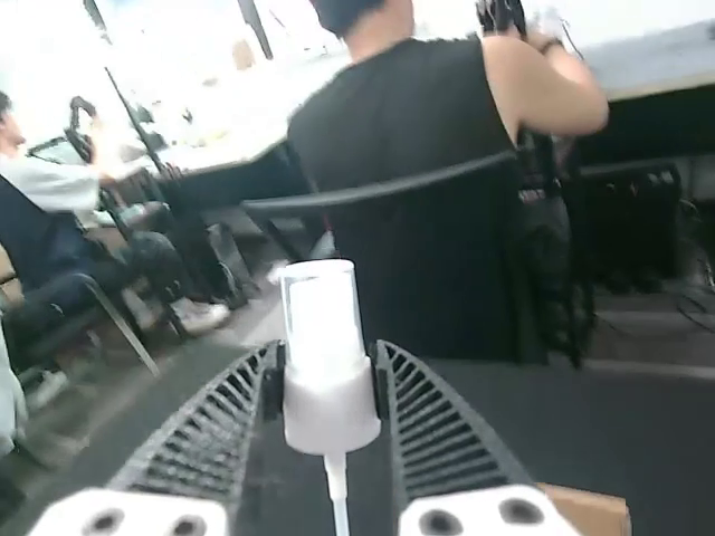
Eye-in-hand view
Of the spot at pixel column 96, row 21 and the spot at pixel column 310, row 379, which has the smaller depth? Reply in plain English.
Of the spot at pixel column 96, row 21 and the spot at pixel column 310, row 379, nearest the camera position is the spot at pixel column 310, row 379.

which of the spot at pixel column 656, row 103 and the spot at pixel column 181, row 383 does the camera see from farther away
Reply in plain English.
Comparing the spot at pixel column 656, row 103 with the spot at pixel column 181, row 383, the object at greater depth is the spot at pixel column 656, row 103.

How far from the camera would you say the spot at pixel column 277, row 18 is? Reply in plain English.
The depth of the spot at pixel column 277, row 18 is 2.40 meters.

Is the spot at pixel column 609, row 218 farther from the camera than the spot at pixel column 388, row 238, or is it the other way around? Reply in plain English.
Of the spot at pixel column 609, row 218 and the spot at pixel column 388, row 238, the camera is farther from the spot at pixel column 609, row 218.

